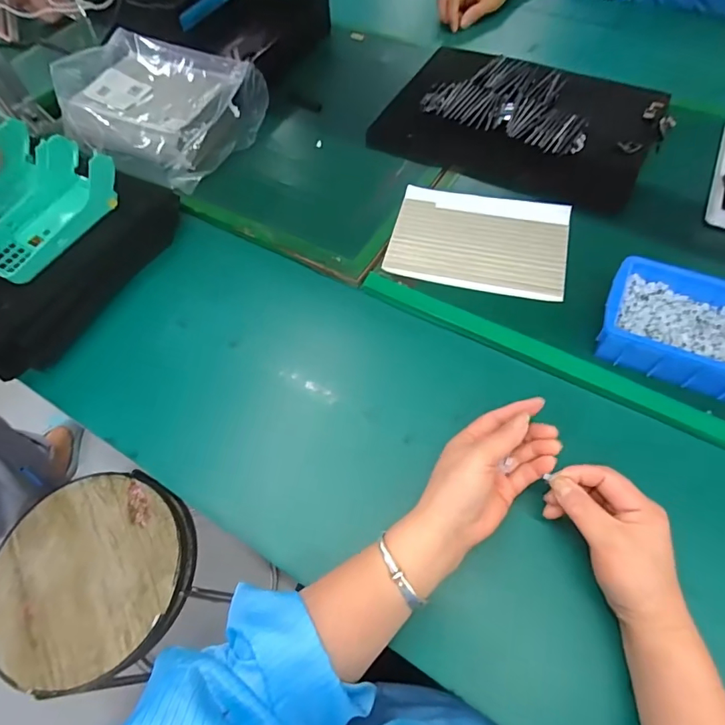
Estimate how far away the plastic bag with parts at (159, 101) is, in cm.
65.5
